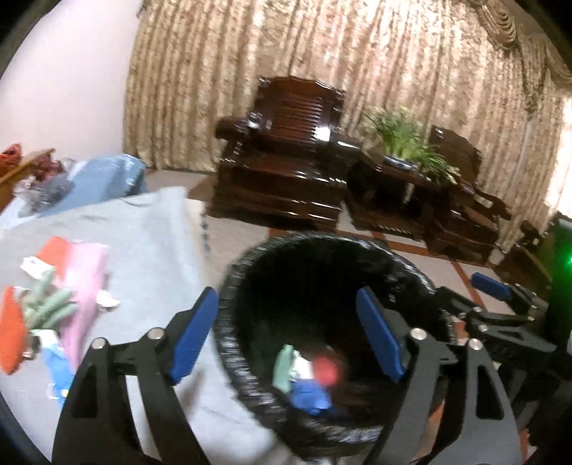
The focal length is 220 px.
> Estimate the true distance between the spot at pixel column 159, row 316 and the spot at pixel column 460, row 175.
Approx. 1.83 metres.
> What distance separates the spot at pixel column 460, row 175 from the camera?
Approx. 1.22 metres.
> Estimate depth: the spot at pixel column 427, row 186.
Approx. 1.32 metres.
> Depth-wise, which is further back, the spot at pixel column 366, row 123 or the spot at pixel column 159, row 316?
The spot at pixel column 366, row 123.
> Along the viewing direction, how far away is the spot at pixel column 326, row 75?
Approx. 1.48 metres.
